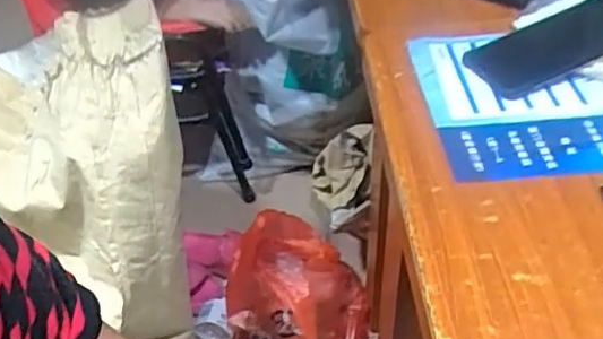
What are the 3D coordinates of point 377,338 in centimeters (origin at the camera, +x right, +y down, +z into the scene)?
(12.9, 29.0, 114.0)

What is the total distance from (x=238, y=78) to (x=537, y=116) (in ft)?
2.41

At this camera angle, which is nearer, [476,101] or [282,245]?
[476,101]

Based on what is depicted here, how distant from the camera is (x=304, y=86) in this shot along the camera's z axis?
46.04 inches

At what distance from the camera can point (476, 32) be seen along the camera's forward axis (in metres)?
0.72

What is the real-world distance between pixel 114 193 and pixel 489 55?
0.44 m

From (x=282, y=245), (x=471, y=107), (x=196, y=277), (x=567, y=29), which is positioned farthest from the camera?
(x=196, y=277)

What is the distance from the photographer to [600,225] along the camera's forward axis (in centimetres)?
50.3

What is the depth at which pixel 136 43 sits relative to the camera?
765 millimetres

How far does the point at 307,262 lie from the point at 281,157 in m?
0.37

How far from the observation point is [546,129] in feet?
1.95

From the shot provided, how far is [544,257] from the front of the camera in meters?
0.48

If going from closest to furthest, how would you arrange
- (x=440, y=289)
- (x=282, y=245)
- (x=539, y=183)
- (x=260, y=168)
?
1. (x=440, y=289)
2. (x=539, y=183)
3. (x=282, y=245)
4. (x=260, y=168)

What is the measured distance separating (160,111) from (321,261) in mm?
418

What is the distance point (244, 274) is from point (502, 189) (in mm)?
654

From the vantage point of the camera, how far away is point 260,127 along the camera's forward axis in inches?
52.46

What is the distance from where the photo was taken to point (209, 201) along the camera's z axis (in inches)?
54.80

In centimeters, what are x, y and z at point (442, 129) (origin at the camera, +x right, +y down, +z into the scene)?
(12.4, -3.5, 59.9)

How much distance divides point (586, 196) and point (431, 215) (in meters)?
0.12

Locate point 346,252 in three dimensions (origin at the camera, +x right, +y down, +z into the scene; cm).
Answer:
(8.7, 16.3, 130.2)

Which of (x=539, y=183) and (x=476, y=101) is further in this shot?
(x=476, y=101)

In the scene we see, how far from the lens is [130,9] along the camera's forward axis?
77.5cm

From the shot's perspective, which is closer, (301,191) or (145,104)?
(145,104)
